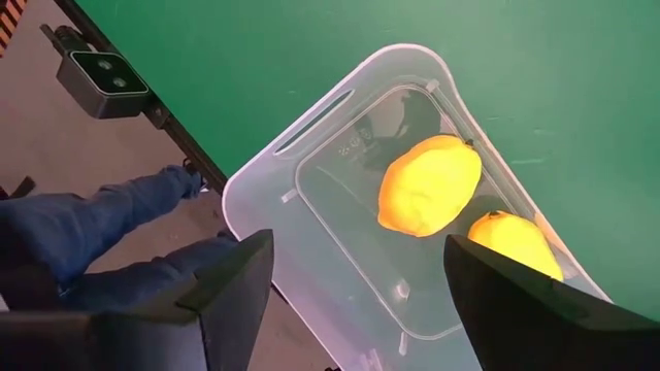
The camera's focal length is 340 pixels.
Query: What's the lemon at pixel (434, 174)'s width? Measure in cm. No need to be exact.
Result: Looks like 6 centimetres.
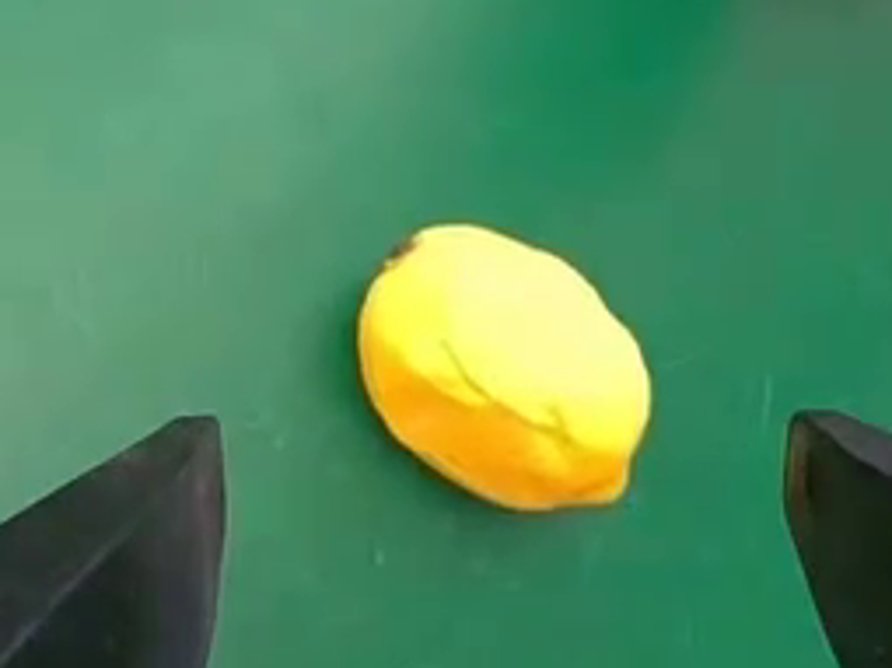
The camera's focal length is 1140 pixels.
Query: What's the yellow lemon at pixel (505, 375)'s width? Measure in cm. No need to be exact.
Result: Looks like 6 centimetres.
